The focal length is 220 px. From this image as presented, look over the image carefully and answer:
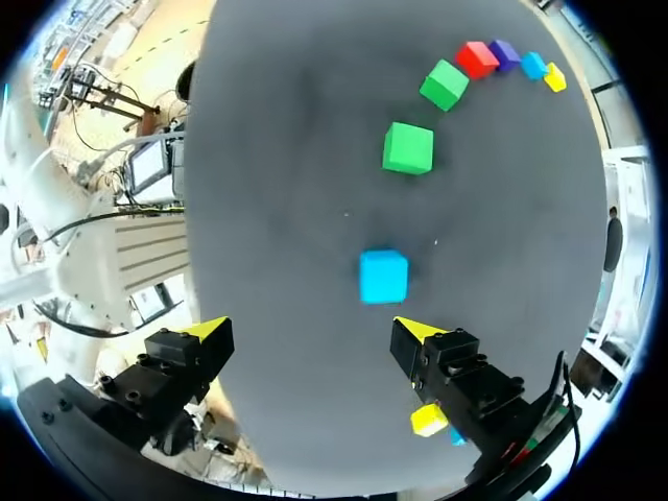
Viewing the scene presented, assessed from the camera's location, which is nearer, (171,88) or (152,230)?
(152,230)

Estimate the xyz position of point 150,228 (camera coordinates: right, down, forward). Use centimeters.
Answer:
(-39.3, -3.6, 40.1)

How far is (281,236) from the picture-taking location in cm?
17.0

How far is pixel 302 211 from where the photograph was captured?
0.166 metres

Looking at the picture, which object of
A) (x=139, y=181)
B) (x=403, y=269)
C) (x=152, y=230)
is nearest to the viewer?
(x=403, y=269)

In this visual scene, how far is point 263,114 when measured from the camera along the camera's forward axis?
157 millimetres

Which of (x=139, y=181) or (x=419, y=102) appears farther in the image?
(x=139, y=181)

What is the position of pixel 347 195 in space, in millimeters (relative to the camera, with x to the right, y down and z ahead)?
(20, -35, 161)

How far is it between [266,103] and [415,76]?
13.2cm

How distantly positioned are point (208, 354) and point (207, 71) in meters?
0.248

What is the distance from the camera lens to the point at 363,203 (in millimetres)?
160

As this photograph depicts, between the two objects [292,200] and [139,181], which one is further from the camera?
[139,181]

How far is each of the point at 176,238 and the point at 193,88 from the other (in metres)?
0.455

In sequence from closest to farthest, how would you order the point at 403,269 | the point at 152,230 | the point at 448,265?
1. the point at 403,269
2. the point at 448,265
3. the point at 152,230

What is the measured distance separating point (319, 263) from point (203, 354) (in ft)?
0.368

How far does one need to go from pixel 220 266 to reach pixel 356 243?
11.7cm

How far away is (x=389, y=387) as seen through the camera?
0.593ft

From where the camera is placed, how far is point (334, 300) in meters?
0.173

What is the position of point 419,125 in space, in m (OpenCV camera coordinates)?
(0.079, -0.094, 0.146)

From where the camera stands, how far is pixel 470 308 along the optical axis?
16.1 cm

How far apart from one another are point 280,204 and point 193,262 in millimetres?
102

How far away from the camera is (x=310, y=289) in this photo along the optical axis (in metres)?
0.174

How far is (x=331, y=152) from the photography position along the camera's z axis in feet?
0.515
